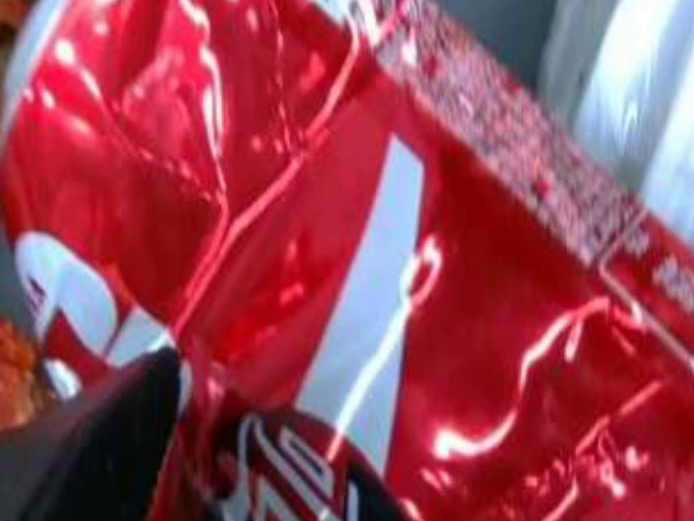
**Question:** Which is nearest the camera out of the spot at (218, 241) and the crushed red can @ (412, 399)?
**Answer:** crushed red can @ (412, 399)

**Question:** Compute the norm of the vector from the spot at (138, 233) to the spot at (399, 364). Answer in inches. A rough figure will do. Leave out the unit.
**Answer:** 2

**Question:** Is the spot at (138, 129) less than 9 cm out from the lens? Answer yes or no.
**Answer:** no

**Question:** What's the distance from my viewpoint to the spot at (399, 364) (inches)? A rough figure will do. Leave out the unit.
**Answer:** 4

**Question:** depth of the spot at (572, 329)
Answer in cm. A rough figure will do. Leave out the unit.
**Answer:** 9

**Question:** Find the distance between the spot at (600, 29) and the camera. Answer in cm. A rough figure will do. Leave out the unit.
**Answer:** 11

